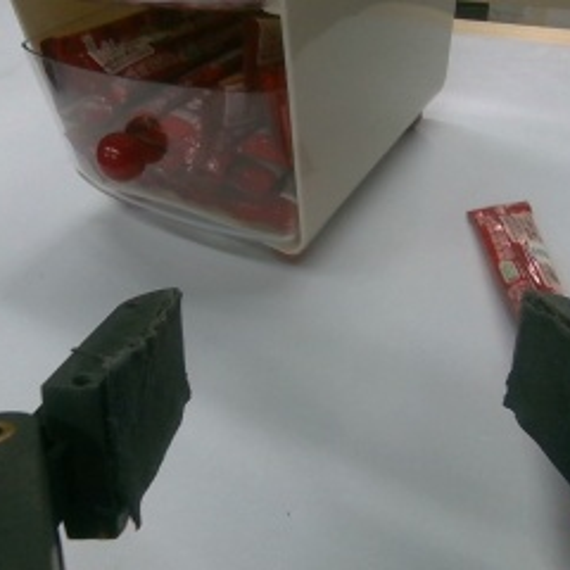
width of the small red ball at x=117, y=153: 0.6 in
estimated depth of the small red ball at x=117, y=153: 7.0 in
